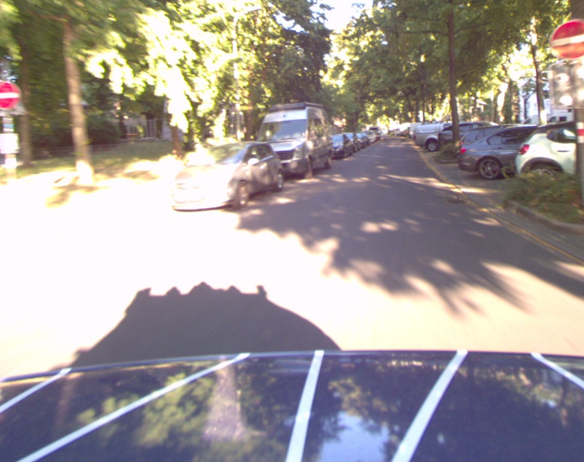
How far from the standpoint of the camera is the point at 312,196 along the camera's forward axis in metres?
11.0

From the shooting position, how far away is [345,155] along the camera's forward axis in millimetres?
23335

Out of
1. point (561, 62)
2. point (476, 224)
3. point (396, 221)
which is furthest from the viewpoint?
point (396, 221)

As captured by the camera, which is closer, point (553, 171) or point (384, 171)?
point (553, 171)

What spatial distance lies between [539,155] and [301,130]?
8.95m

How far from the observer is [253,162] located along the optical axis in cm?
1160

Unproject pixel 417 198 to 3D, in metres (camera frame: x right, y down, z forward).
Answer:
(3.14, -0.79, 10.32)

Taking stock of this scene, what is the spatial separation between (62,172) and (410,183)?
11.7m

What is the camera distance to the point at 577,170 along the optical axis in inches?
244

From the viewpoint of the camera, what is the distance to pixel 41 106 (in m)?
18.1

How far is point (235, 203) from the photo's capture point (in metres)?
9.15

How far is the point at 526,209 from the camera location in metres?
7.03

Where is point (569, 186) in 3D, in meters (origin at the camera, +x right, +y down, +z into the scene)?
(4.48, -0.68, 6.52)

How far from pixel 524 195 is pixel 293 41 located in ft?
52.7

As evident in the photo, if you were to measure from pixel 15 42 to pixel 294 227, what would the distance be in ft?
46.1

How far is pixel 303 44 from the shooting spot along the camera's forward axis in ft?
70.1

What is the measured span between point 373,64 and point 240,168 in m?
22.7

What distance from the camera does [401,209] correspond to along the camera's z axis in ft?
29.3

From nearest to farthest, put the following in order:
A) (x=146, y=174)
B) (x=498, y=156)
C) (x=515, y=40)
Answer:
(x=498, y=156)
(x=146, y=174)
(x=515, y=40)

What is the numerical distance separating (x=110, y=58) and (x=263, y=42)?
1268 cm

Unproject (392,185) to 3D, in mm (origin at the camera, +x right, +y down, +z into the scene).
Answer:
(3110, -1371, 12736)

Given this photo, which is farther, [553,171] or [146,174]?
[146,174]

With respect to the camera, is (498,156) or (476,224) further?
(498,156)
